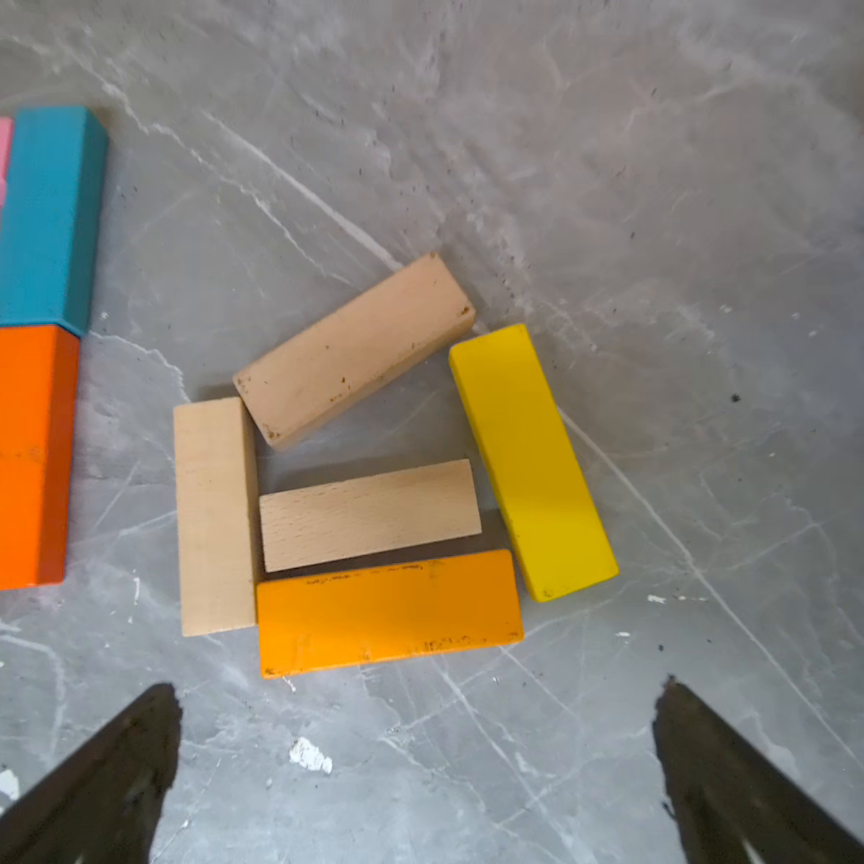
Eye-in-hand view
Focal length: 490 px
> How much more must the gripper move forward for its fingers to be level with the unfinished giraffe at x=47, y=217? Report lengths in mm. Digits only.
148
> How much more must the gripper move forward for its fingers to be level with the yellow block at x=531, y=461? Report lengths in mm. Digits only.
93
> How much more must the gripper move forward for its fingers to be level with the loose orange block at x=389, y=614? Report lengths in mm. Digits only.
62
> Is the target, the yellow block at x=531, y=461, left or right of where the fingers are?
right
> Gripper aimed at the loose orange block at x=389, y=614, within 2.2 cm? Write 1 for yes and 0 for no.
0
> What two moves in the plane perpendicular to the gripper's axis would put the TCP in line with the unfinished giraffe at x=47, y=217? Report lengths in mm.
147 left, 74 up
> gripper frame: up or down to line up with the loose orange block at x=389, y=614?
down
